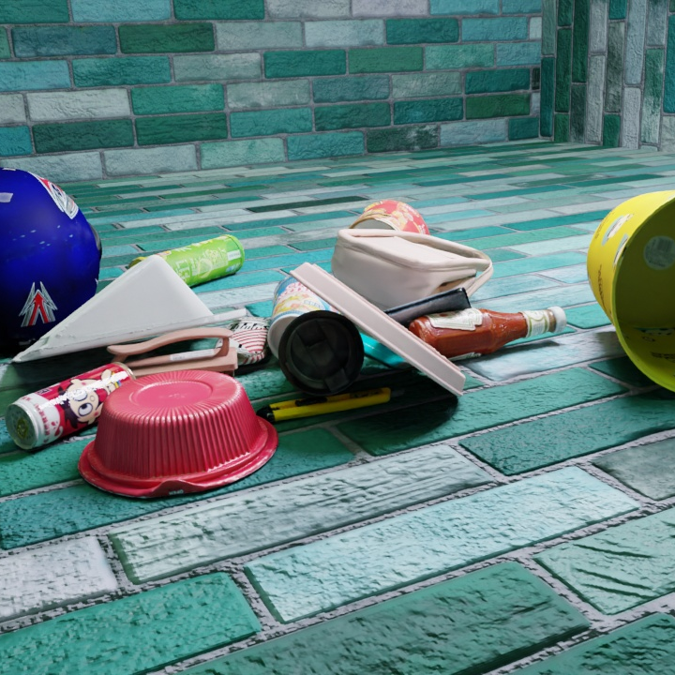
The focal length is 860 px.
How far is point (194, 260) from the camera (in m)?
1.431
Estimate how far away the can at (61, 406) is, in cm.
90.4
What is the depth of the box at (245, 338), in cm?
111.2
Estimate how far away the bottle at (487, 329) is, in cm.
107.9
